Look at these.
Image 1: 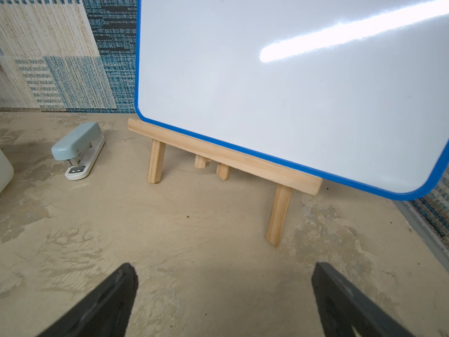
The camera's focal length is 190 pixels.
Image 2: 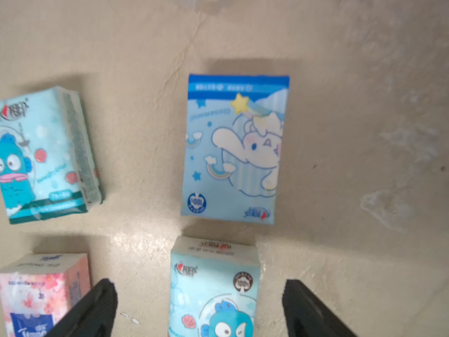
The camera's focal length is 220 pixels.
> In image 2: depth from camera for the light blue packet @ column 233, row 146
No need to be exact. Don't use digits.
twelve centimetres
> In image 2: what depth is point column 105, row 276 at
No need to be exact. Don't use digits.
sixteen centimetres
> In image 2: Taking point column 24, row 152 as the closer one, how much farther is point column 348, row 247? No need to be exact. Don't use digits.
three centimetres
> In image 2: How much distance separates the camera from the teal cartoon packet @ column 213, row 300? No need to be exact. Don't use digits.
twelve centimetres
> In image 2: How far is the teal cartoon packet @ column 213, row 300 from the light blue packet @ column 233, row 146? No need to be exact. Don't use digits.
eight centimetres
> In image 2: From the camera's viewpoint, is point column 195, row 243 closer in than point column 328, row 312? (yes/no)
no
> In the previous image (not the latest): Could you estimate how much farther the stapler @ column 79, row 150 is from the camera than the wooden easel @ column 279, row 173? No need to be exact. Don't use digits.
eleven centimetres
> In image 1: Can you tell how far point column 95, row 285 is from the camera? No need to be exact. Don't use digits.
eighteen centimetres
